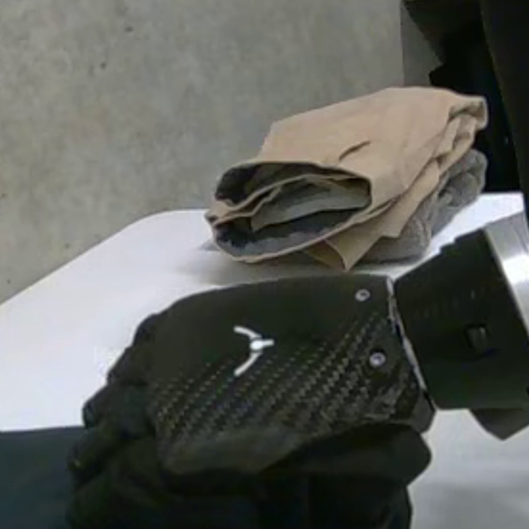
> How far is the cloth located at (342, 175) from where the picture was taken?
58.1 cm
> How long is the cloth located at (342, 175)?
24.0 cm
